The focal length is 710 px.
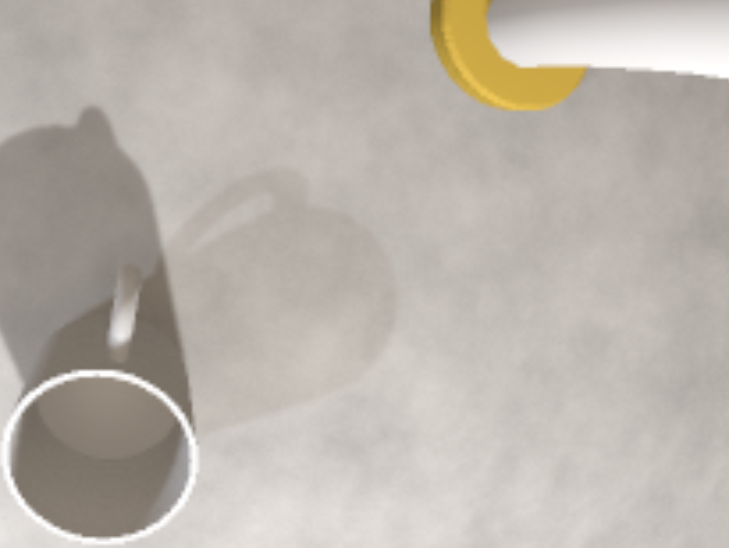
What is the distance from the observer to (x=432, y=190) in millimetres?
384

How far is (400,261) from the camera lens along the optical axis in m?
0.388

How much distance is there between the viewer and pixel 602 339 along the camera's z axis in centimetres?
43.8

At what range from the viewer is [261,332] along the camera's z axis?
0.375 meters

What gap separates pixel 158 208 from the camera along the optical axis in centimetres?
34.5

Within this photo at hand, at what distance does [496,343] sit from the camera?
0.417m

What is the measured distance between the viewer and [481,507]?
0.444 metres

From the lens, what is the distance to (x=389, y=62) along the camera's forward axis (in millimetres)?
362
